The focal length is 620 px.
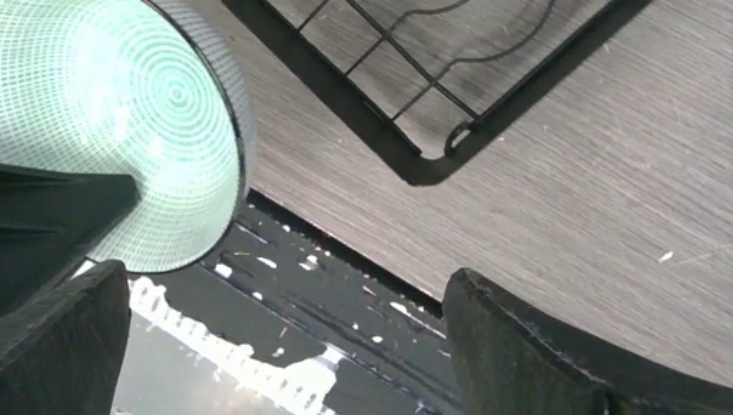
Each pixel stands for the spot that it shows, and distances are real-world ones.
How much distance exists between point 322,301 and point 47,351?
322 millimetres

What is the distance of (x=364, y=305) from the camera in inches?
16.06

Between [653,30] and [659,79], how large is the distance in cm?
2.5

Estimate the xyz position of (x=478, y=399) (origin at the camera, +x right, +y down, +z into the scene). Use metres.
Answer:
(0.021, 0.037, 0.123)

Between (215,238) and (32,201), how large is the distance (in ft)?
0.236

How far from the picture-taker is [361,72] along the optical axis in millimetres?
359

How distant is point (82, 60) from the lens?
0.225 m

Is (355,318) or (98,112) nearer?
(98,112)

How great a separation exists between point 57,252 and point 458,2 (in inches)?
8.64

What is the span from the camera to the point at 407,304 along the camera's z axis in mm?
402

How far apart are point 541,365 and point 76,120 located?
208 mm

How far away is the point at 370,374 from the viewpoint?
0.421 meters

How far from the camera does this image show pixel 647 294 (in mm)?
371

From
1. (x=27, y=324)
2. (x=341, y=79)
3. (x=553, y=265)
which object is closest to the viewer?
(x=27, y=324)

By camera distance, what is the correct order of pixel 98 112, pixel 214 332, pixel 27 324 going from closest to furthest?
pixel 27 324, pixel 98 112, pixel 214 332

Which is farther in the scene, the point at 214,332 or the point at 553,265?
the point at 214,332

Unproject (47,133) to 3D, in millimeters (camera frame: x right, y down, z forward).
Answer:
(-125, -29, 230)

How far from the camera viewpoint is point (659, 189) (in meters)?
0.350

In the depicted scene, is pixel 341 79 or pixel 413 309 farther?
pixel 413 309

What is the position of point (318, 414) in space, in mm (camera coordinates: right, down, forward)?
(-35, 148, 442)

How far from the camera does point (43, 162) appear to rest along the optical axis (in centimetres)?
23.2

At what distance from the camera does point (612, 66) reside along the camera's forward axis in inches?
13.16

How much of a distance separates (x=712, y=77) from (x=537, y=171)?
94mm
